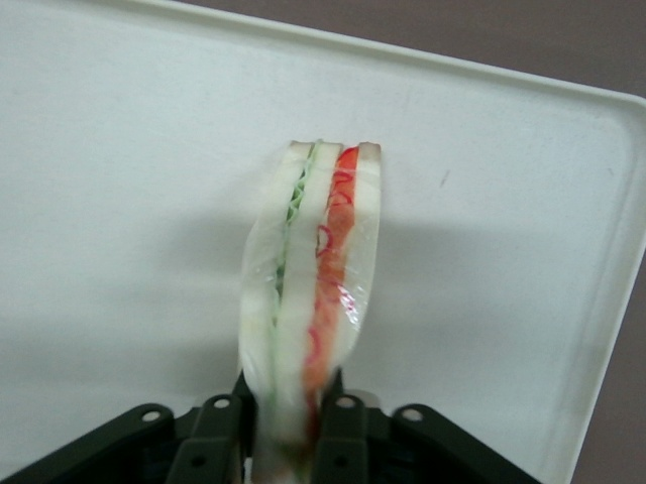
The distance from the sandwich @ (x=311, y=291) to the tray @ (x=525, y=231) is 14 cm.
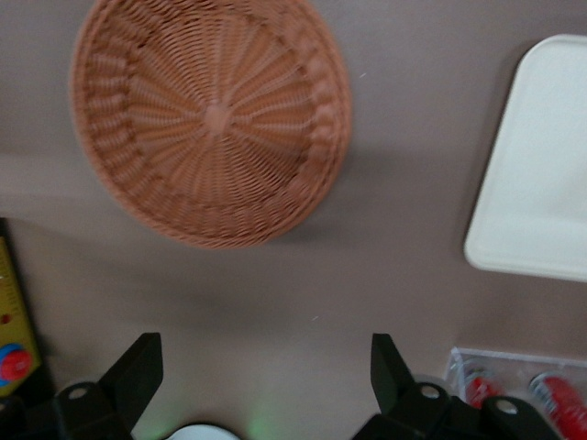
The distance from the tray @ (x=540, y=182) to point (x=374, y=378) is 39 cm.
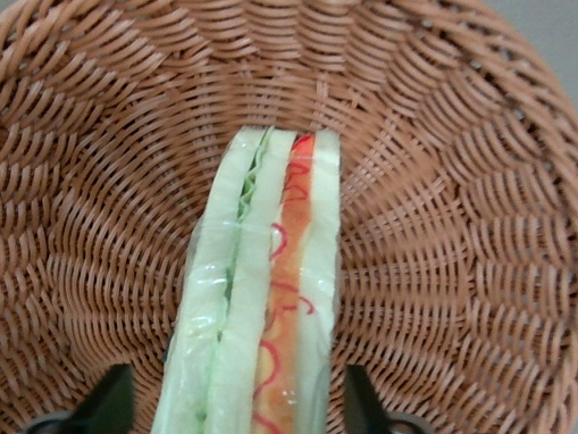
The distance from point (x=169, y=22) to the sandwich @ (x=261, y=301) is 12 cm.
